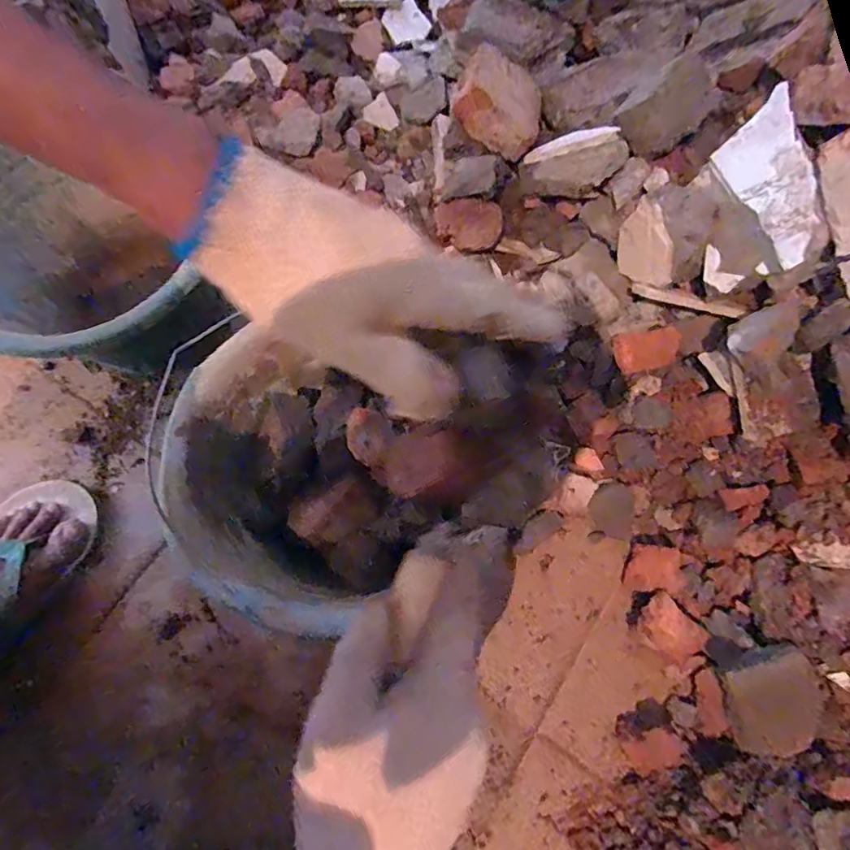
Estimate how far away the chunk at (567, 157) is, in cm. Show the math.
Endpoints: (520, 189), (627, 143)
Real size ≈ 11.0 cm
Apparent size = √((627 - 520)² + (189 - 143)²) = 116 px
Focal length ≈ 520 px
Distance from the camera = focal length × real size / apparent size = 520 × 11.0 / 116 = 49.3 cm
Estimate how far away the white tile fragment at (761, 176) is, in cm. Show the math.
Endpoints: (743, 124), (825, 245)
Real size ≈ 12.5 cm
Apparent size = √((825 - 743)² + (245 - 124)²) = 146 px
Distance from the camera = focal length × real size / apparent size = 520 × 12.5 / 146 = 44.5 cm
